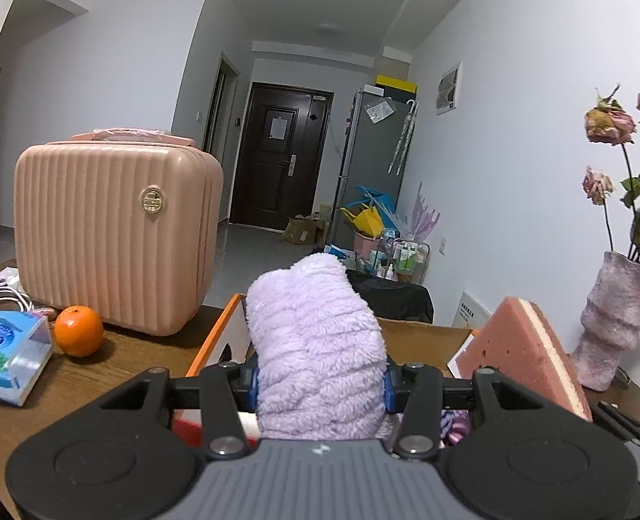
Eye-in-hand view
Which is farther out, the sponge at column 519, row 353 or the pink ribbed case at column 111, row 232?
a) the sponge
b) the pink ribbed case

b

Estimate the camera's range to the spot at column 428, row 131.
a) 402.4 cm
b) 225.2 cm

b

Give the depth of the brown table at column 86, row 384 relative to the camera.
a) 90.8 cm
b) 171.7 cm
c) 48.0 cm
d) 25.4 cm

d

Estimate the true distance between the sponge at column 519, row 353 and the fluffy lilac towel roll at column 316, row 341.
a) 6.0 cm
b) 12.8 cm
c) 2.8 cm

b

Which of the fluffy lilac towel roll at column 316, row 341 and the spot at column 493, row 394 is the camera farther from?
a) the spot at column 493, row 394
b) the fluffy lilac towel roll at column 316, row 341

b

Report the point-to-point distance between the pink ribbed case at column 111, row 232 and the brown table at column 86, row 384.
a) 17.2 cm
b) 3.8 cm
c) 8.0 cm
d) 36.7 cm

a

